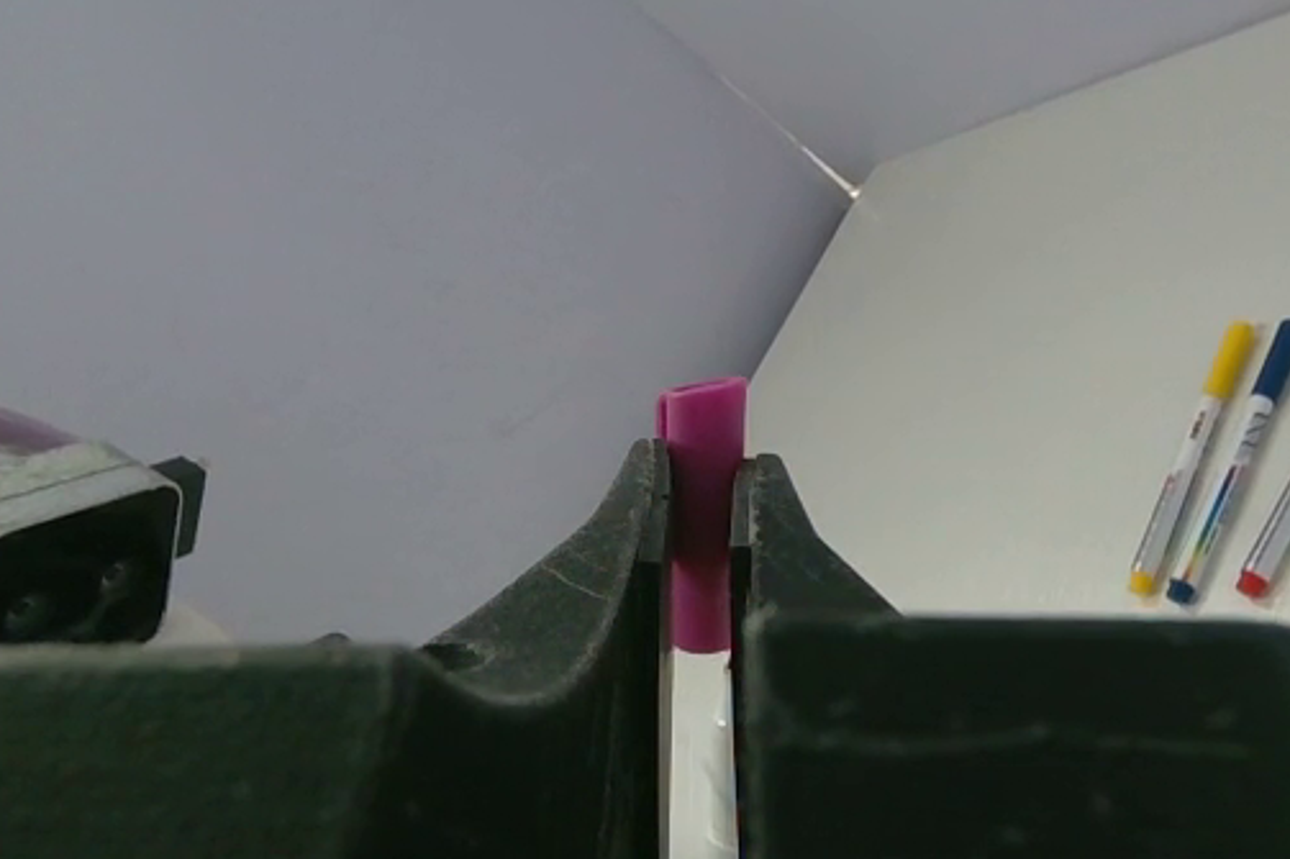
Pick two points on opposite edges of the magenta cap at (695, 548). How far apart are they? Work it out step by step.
Physical size ≈ 3.6 cm
Opposite edges: (691, 649), (703, 383)
Size in pixels = √((703 − 691)² + (649 − 383)²) = 266 px
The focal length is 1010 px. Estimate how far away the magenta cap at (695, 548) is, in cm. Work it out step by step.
Depth = focal length × physical size / size in pixels = 1010 × 3.6 / 266 = 13.7 cm
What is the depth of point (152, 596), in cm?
21.0
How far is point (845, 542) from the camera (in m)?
0.628
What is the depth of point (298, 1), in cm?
76.6
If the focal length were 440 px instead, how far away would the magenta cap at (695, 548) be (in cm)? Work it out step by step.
Depth = focal length × physical size / size in pixels = 440 × 3.6 / 266 = 6.0 cm
